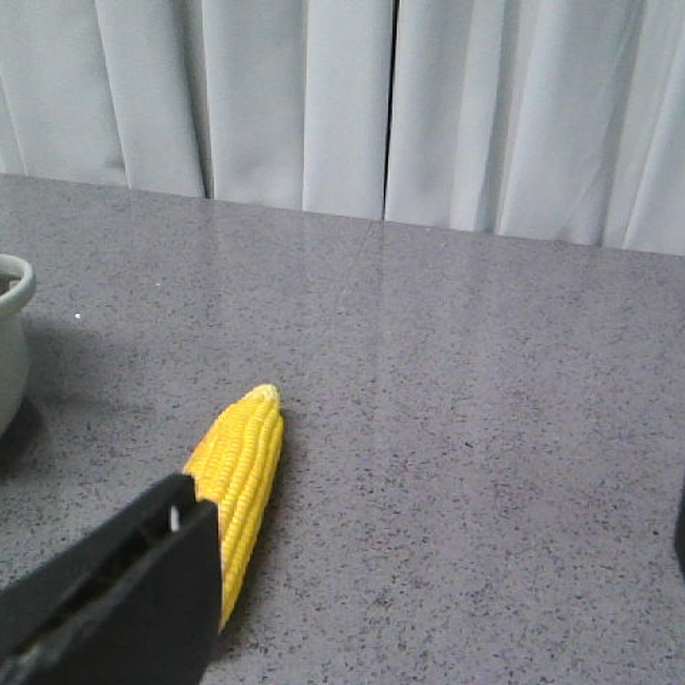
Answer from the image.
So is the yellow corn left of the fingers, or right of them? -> From the hand's current position, the yellow corn is to the left.
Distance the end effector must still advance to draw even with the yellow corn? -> The gripper's remaining advance to be level with the yellow corn is 22.7 centimetres.
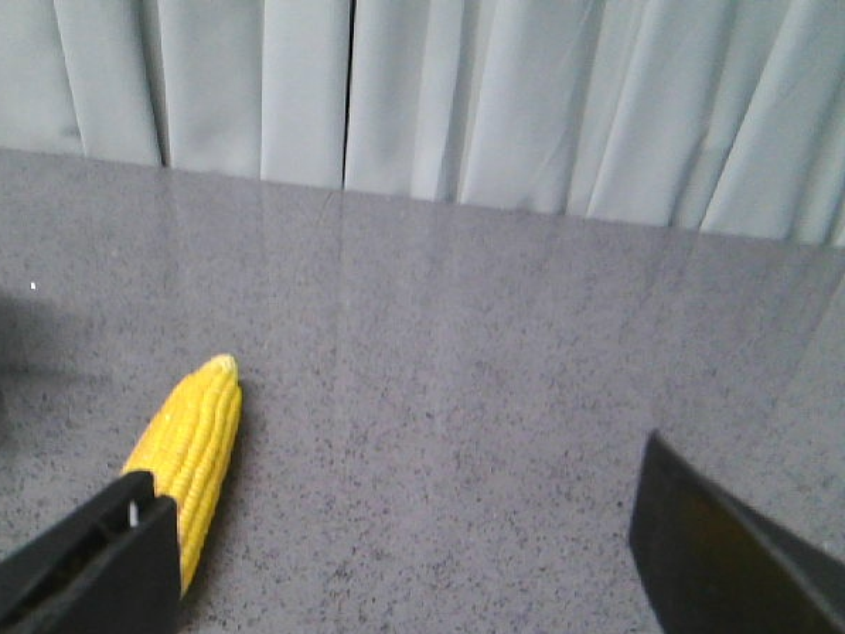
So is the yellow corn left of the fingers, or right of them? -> From the hand's current position, the yellow corn is to the left.
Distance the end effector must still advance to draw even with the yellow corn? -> The gripper's remaining advance to be level with the yellow corn is 21.5 centimetres.
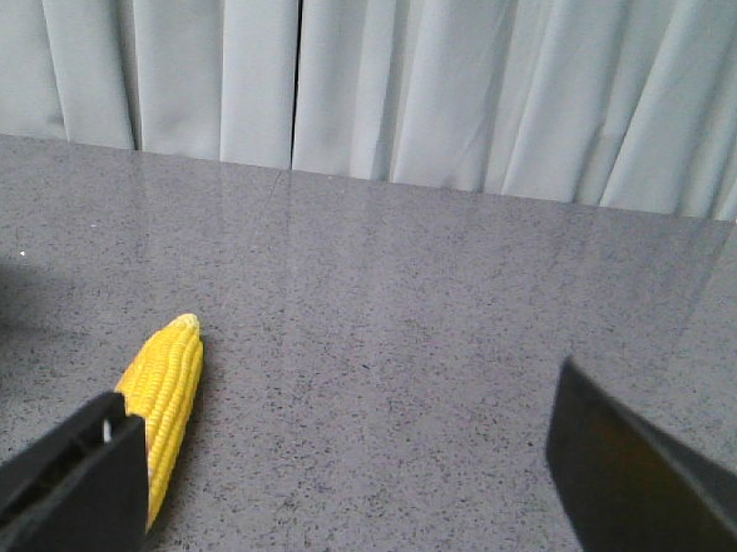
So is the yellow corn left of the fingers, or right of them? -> From the hand's current position, the yellow corn is to the left.
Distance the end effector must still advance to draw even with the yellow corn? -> The gripper's remaining advance to be level with the yellow corn is 22.5 centimetres.
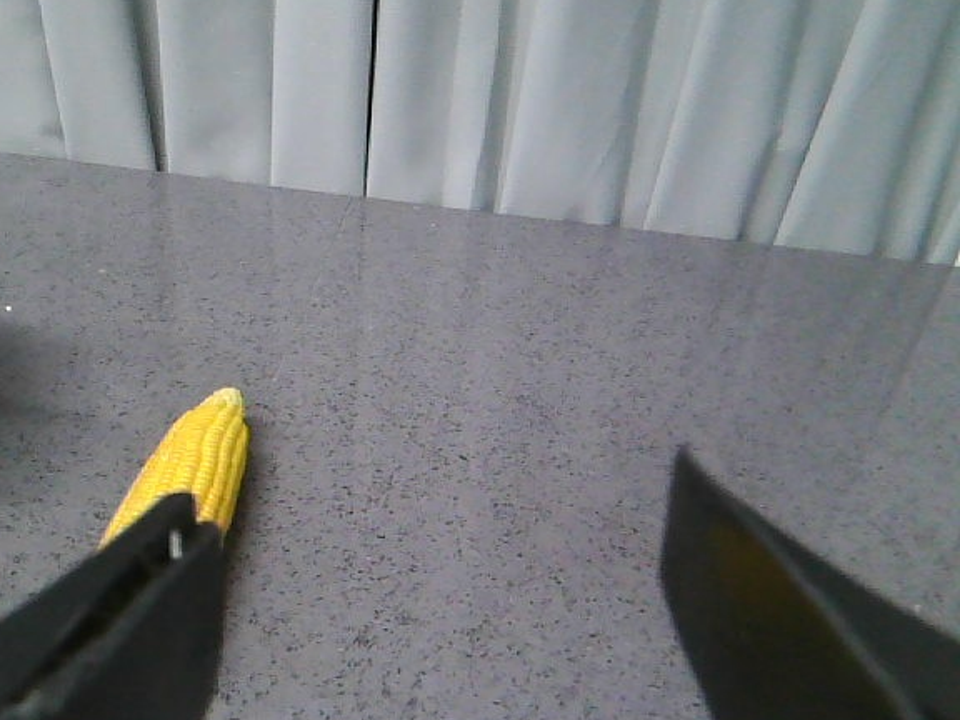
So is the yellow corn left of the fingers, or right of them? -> From the hand's current position, the yellow corn is to the left.
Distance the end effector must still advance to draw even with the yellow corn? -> The gripper's remaining advance to be level with the yellow corn is 24.2 centimetres.
